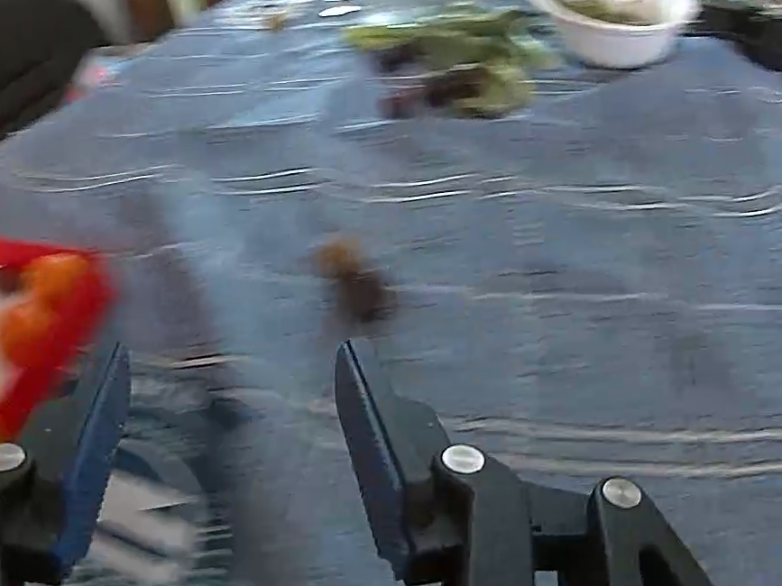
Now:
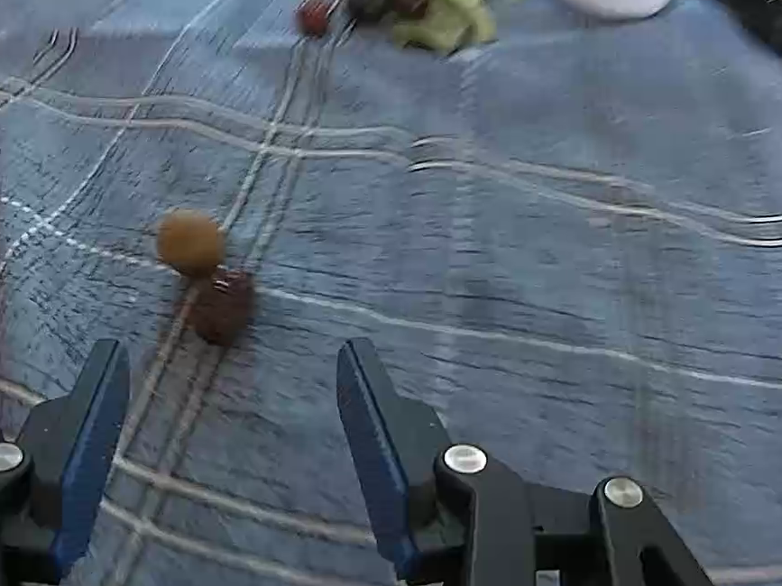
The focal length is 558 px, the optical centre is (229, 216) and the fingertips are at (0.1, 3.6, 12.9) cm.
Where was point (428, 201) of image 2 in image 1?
[501, 217]
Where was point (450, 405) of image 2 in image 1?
[535, 339]
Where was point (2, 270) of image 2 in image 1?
[191, 295]
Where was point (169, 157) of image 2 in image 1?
[306, 211]
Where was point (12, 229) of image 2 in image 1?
[193, 268]
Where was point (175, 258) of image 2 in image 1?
[328, 273]
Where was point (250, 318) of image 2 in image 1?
[383, 305]
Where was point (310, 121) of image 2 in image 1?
[407, 177]
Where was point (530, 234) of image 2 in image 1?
[576, 230]
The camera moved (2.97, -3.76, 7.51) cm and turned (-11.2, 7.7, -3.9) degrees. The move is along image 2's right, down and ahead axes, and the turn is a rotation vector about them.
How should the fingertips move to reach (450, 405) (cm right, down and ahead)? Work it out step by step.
Same point in image 1: (535, 339)
Lens distortion: noticeable, but triangulation still works here
Without the rotation = (535, 339) rotated by (11.2, -7.7, 3.9) degrees = (433, 240)
Disparity in y = 240 - 405 = -165 px
Pixels from centre = 240 - 216 = 24 px
Depth = (focal length * move down - pixels from centre * move ahead) / disparity = (558 * (-3.76) - 24 * 7.51) / (-165) = (-2098.08 - 180.24) / (-165) = -2278.32 / (-165) = 13.8 cm
Right of the camera ≈ 6.1 cm
Down from the camera ≈ 5.2 cm
Offset = (right, down, depth) - fingertips = (6.1, 5.2, 13.8) - (0.1, 3.6, 12.9) = (6.0, 1.6, 0.9) cm
Between the fingers? no
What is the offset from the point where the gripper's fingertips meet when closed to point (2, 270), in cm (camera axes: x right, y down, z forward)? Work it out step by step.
Same point in image 1: (191, 295)
Lens distortion: too large to triangulate
Depth by eye ≈ 18.5 cm
Right of the camera ≈ -8.0 cm
Down from the camera ≈ 1.9 cm
Offset = (right, down, depth) - fingertips = (-8.0, 1.9, 18.5) - (0.1, 3.6, 12.9) = (-8.1, -1.7, 5.6) cm
Between the fingers? no
